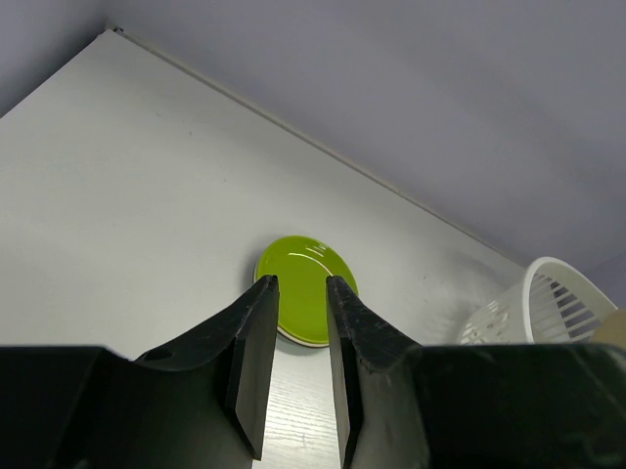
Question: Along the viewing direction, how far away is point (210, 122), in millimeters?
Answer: I'd say 602 mm.

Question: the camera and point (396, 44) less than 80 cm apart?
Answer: yes

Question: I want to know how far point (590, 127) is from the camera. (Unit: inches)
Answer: About 26.9 in from the camera.

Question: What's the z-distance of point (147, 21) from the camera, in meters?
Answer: It's roughly 0.611 m from the lens.

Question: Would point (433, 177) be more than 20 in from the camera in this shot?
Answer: yes

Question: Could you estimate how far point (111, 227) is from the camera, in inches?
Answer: 16.4 in from the camera.

